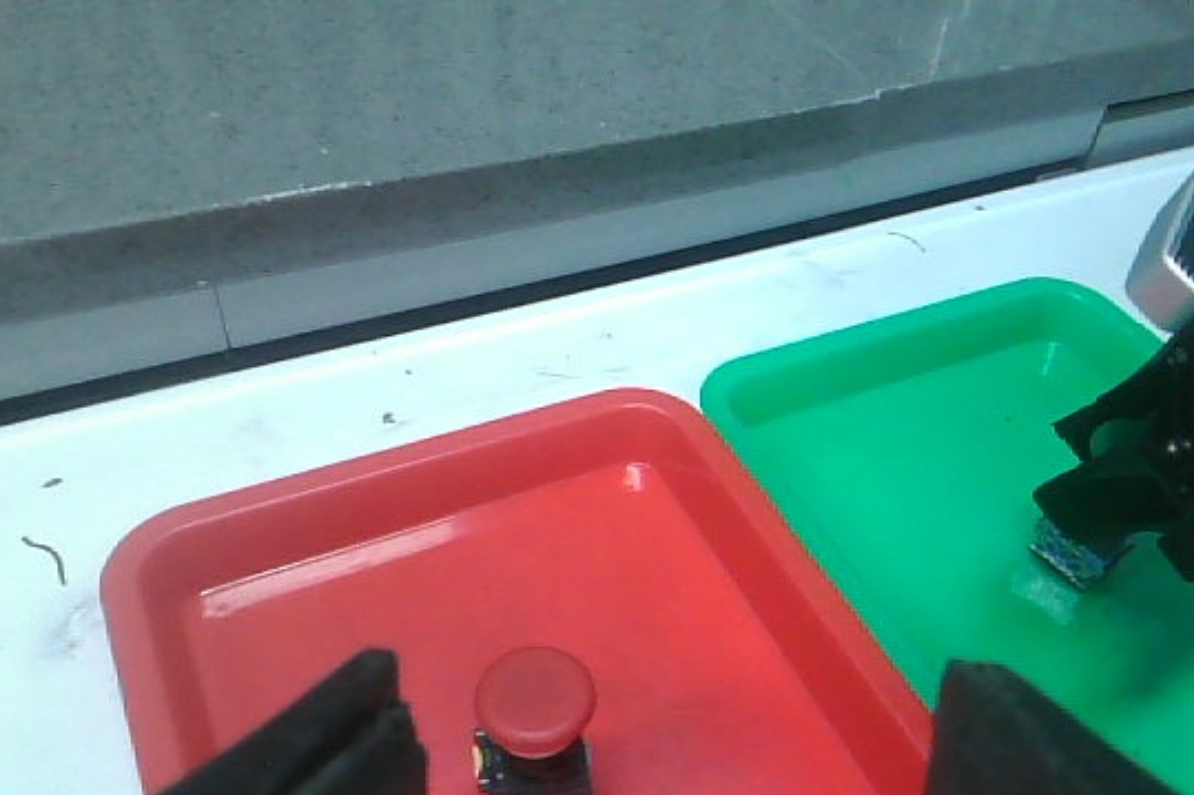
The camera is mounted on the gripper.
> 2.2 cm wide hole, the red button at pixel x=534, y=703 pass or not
No.
